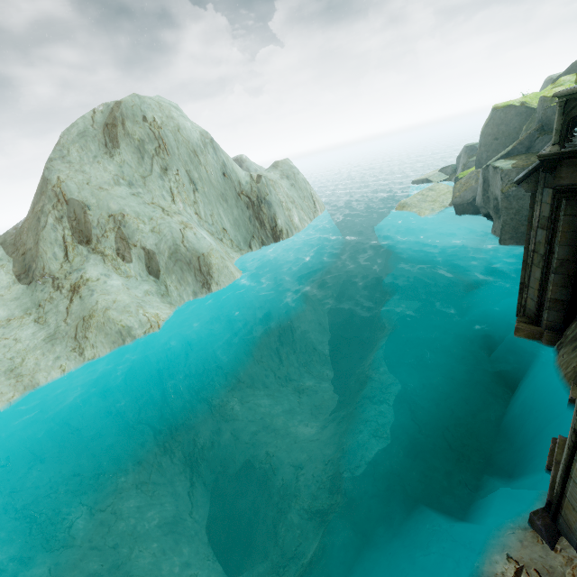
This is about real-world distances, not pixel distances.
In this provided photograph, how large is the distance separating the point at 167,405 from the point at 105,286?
7.78m

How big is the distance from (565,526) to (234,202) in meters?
25.1

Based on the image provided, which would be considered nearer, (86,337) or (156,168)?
(86,337)

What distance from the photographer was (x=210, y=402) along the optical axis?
628 inches

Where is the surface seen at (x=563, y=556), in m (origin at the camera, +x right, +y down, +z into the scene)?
(4.40, 4.30, 4.62)

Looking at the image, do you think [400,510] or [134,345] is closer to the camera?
[400,510]

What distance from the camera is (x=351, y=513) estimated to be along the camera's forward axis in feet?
32.2

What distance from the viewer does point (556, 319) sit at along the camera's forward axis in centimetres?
870

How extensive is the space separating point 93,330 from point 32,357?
291cm

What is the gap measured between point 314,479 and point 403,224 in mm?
20653

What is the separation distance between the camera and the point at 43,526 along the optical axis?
11.1 m

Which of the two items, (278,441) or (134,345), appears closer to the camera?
(278,441)

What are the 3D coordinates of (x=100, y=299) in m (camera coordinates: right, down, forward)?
(-10.39, 0.62, 15.95)

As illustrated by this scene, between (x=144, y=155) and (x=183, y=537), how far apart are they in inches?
929

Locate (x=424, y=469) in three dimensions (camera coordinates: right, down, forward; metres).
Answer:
(4.79, 6.38, 10.19)

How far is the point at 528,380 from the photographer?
9.72 meters

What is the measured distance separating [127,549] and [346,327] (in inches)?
800

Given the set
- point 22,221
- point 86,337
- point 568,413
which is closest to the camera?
point 568,413

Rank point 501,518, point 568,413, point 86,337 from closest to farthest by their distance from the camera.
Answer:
point 501,518, point 568,413, point 86,337

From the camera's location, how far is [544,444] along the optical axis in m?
7.85

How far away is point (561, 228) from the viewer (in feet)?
25.3

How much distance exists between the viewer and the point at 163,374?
615 inches

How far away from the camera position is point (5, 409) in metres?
12.7
